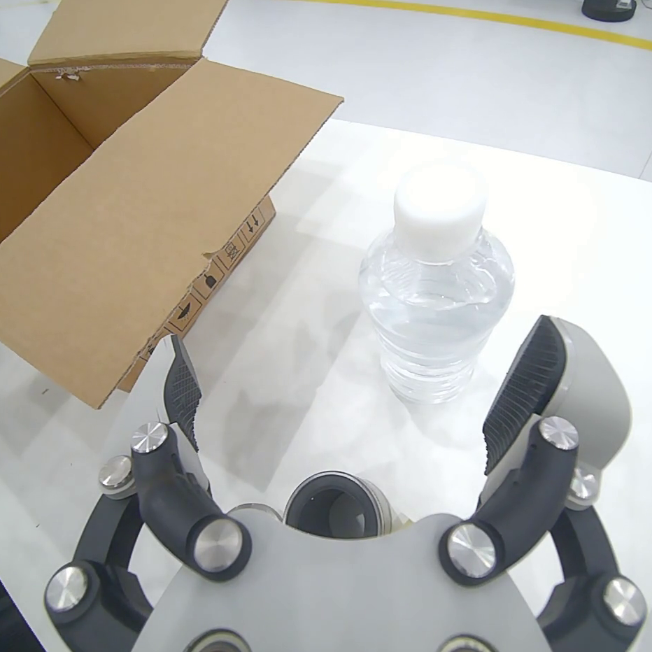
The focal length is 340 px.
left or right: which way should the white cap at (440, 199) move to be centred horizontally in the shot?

left

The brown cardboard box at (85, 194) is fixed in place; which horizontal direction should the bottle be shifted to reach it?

left

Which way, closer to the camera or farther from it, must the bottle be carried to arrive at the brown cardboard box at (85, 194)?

farther

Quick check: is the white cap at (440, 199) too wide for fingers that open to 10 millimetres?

yes

